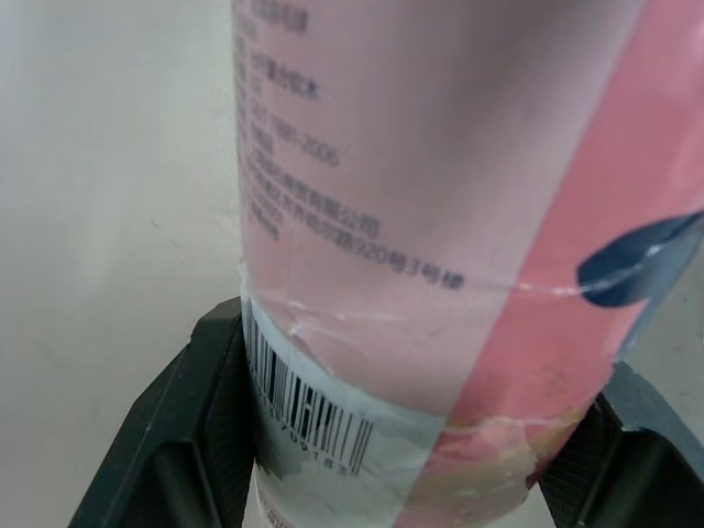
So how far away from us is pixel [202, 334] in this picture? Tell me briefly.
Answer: Pixel [202, 334] has a depth from the camera of 2.8 inches.
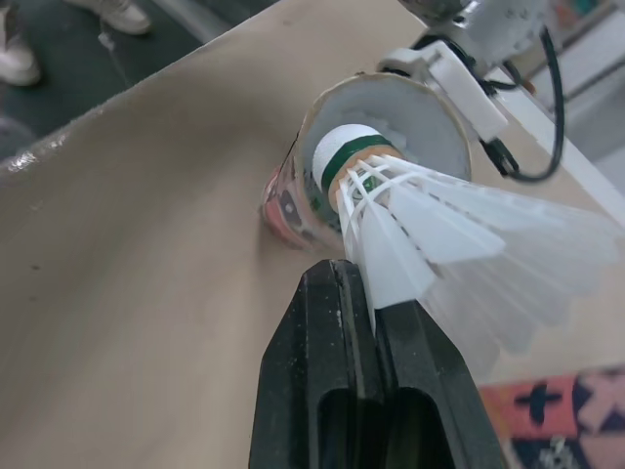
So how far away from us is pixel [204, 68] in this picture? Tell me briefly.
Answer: Pixel [204, 68] has a depth from the camera of 11.5 inches.
